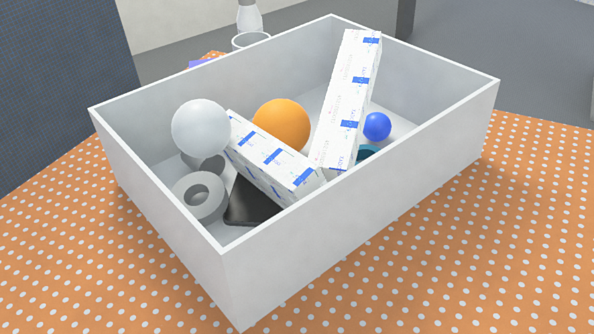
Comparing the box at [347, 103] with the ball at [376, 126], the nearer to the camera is the box.
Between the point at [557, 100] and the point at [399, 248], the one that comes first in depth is the point at [399, 248].
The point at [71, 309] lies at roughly 476 millimeters from the camera.
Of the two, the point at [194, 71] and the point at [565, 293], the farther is the point at [194, 71].
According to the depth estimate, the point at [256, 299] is 434 millimeters from the camera.
